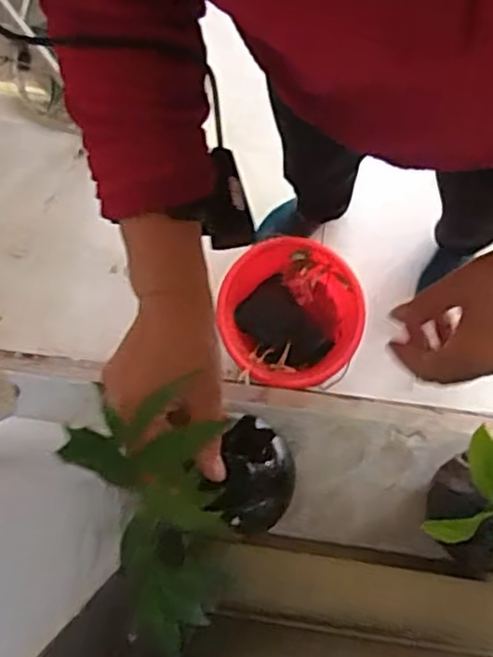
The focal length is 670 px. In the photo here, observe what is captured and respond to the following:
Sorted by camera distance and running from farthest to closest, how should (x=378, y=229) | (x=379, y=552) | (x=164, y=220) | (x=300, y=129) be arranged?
(x=378, y=229)
(x=300, y=129)
(x=379, y=552)
(x=164, y=220)

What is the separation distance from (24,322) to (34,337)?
0.038 metres

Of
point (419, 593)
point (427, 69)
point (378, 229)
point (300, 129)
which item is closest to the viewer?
point (427, 69)

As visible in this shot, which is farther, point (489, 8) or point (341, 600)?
point (341, 600)

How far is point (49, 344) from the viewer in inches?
54.71

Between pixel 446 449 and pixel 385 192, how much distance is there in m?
0.874

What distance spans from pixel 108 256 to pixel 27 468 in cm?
108.9

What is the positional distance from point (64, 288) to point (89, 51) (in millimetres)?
1031

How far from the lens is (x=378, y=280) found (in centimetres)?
135.5

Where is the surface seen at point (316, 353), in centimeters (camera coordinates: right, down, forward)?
(14.2, 4.9, 133.3)

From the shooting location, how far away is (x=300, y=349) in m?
1.338

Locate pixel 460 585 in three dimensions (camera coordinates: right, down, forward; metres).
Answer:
(0.200, 0.239, 0.613)

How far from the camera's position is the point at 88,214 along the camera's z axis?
143.1cm

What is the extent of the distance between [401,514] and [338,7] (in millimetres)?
404

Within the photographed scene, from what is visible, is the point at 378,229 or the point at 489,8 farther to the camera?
the point at 378,229

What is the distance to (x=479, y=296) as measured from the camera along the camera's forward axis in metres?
0.422

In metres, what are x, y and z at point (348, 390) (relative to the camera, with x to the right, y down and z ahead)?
(0.202, 0.122, 1.305)

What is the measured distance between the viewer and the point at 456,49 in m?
0.276

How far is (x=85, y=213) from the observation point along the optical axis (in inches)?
56.33

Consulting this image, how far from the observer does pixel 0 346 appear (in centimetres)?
137.4

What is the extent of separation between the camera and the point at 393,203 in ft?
4.355

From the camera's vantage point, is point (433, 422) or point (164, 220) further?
point (433, 422)

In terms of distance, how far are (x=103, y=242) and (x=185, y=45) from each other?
3.277ft
